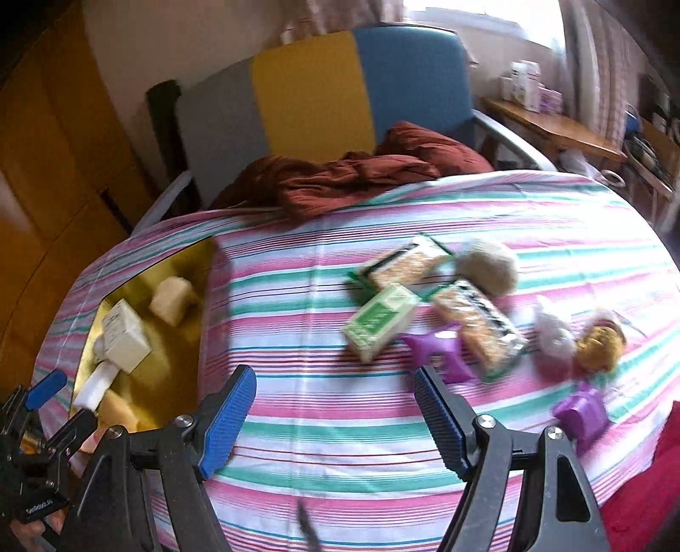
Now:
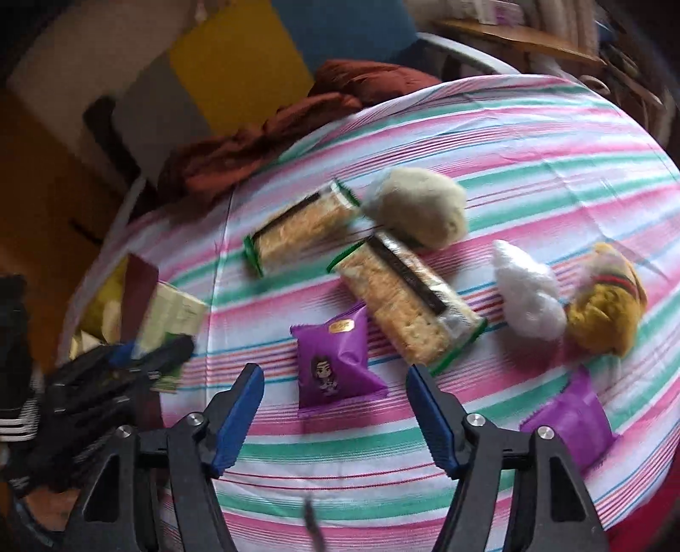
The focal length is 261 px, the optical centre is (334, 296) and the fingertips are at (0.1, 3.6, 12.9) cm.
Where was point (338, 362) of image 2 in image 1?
[450, 357]
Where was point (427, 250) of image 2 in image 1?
[492, 297]
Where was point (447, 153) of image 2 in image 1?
[501, 230]
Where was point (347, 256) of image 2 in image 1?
[440, 292]
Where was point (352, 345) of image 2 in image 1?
[455, 347]
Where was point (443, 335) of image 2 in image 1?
[508, 348]
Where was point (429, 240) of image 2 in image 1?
[494, 290]
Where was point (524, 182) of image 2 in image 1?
[552, 261]
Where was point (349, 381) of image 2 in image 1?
[454, 371]
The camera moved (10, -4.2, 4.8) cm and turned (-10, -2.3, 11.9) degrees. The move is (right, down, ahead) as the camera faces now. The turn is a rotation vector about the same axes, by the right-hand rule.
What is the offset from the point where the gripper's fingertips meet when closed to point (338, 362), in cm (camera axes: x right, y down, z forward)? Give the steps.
In image 1: (450, 357)
Lens distortion: too large to triangulate
Depth ≈ 14.1 cm
Right of the camera = (x - centre x) * depth / focal length = (338 - 334) * 14.1 / 261 = 0.2 cm
Down from the camera = (y - centre y) * depth / focal length = (362 - 296) * 14.1 / 261 = 3.6 cm
Offset = (right, down, depth) - fingertips = (0.2, 3.6, 14.1) - (0.1, 3.6, 12.9) = (0.1, 0.0, 1.2) cm
Is that point where the fingertips would close? maybe
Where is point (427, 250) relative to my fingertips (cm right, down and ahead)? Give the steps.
In image 1: (492, 297)
Lens distortion: too large to triangulate
Depth ≈ 18.5 cm
Right of the camera ≈ 7.0 cm
Down from the camera ≈ -3.4 cm
Offset = (right, down, depth) - fingertips = (7.0, -3.4, 18.5) - (0.1, 3.6, 12.9) = (6.9, -7.0, 5.6) cm
Is that point where the fingertips would close? no
